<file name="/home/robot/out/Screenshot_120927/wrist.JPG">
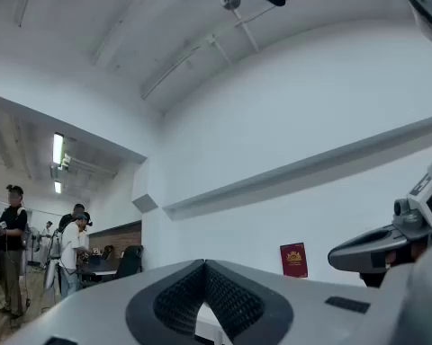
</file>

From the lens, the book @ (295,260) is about 74.1 cm away.
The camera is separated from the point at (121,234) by 215.4 cm.
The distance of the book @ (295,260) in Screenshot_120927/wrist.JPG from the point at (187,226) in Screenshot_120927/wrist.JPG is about 105.7 cm.
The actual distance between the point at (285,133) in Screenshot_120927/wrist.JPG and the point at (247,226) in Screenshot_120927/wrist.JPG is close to 78.7 cm.
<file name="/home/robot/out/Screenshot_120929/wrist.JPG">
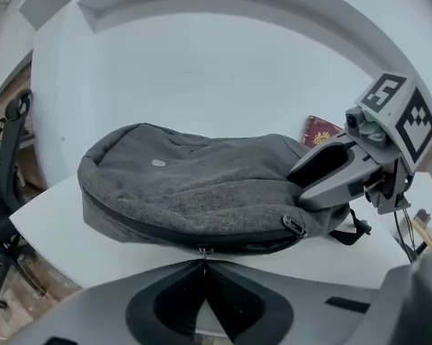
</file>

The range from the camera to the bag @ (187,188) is 14.1 cm.
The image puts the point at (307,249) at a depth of 14.3 cm.
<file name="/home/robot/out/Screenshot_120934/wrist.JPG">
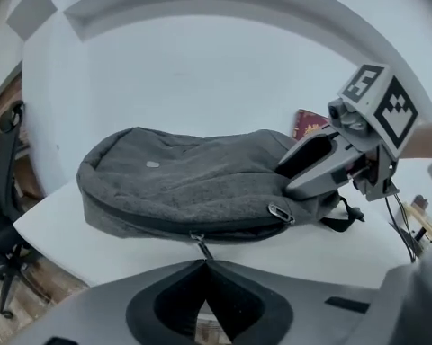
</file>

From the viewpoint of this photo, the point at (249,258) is 12.5 cm away.
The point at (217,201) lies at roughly 12.3 cm from the camera.
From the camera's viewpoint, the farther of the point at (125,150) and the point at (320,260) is the point at (125,150).
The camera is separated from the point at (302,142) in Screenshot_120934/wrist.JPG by 19.8 cm.
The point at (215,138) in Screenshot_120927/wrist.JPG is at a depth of 136.2 cm.
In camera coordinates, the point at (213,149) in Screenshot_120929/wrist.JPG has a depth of 25.5 cm.
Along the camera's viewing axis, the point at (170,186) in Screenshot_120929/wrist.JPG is 14.7 cm out.
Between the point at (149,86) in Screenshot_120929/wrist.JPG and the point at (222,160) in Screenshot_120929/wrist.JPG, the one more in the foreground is the point at (222,160) in Screenshot_120929/wrist.JPG.
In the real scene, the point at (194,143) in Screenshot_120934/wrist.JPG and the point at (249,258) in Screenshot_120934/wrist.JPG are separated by 27.9 cm, point to point.
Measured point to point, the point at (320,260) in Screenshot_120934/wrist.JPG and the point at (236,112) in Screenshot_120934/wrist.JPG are 57.5 cm apart.
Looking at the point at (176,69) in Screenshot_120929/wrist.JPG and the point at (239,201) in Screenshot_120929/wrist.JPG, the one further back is the point at (176,69) in Screenshot_120929/wrist.JPG.
